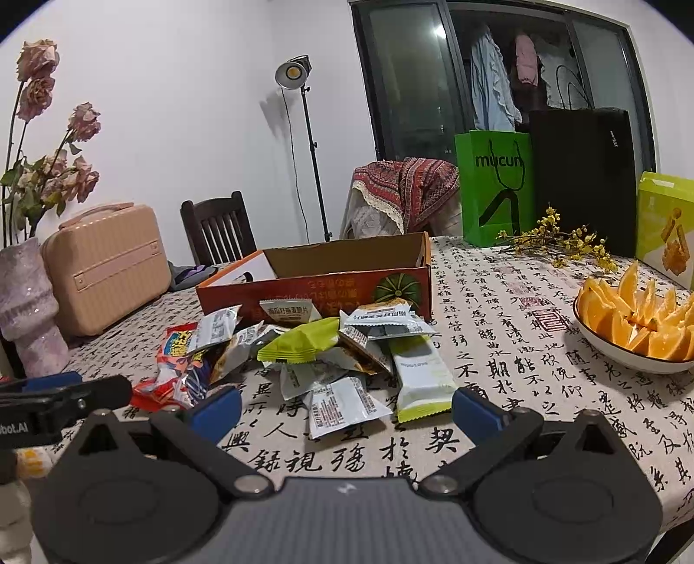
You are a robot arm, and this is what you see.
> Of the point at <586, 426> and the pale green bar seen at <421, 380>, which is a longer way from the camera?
the pale green bar seen at <421, 380>
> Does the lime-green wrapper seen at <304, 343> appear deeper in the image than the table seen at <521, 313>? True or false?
false
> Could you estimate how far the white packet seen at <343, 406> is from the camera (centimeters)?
24.2 centimeters
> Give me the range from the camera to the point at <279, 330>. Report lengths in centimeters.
35.1 centimeters
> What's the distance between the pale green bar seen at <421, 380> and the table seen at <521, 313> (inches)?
8.2 inches
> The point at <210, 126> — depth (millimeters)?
1156 millimeters
